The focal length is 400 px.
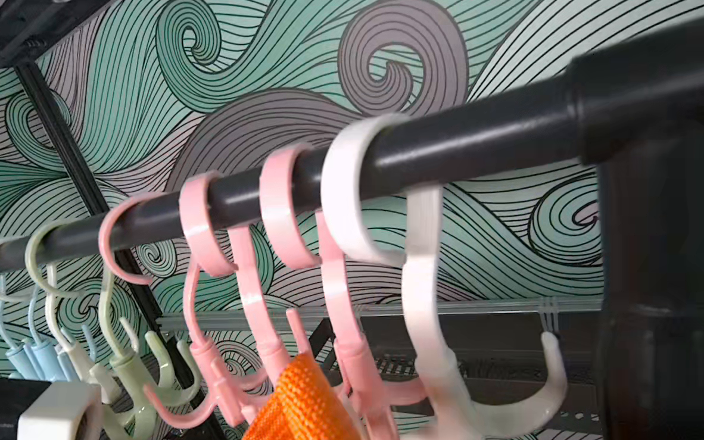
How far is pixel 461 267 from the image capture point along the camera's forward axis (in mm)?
587

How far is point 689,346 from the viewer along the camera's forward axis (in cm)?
10.0

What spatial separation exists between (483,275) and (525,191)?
12.2cm

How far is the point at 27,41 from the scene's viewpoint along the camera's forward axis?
691 millimetres

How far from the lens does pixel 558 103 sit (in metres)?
0.097

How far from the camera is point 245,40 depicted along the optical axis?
1.932 ft

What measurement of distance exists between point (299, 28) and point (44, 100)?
57.7cm

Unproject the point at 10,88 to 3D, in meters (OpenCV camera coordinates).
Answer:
(-0.654, -0.232, 0.733)

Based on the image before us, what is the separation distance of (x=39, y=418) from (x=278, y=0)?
0.533m

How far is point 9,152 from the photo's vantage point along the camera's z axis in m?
0.715

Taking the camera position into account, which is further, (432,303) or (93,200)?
(93,200)

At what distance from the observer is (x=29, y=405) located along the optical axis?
153 millimetres

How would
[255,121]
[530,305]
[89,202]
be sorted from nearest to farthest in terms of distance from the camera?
[530,305] < [255,121] < [89,202]

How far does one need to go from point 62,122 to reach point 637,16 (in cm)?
93.6

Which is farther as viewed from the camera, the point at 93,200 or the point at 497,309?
the point at 93,200

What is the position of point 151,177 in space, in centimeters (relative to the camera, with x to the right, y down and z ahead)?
(-38.9, -7.4, 75.3)

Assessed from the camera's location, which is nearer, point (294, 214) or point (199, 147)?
point (294, 214)

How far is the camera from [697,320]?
9.9 centimetres

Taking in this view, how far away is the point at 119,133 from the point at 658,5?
79.6cm

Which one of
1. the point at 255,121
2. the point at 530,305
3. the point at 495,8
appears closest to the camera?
the point at 495,8

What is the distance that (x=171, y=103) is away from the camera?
675 mm

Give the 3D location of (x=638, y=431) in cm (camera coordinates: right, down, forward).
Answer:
(7.5, 5.3, 10.9)

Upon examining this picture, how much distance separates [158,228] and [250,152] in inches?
19.94
